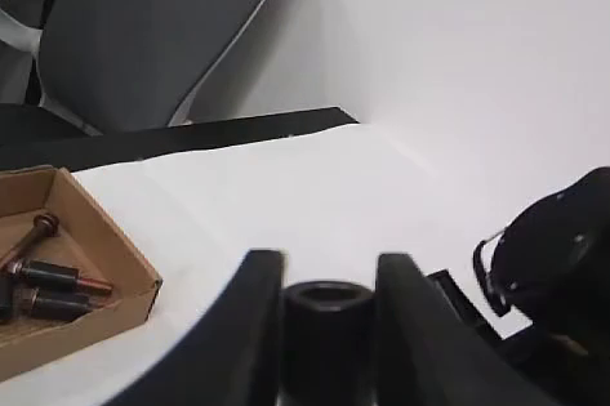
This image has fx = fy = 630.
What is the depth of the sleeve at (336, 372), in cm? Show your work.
Real size ≈ 1.5 cm
Edge pixels: (282, 371), (371, 374)
Apparent size = √((371 - 282)² + (374 - 371)²) = 89 px
Depth = focal length · real size / apparent size = 630 · 1.5 / 89 = 10.6 cm
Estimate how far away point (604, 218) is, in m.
0.269
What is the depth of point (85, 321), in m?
0.421
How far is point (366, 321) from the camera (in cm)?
10.6
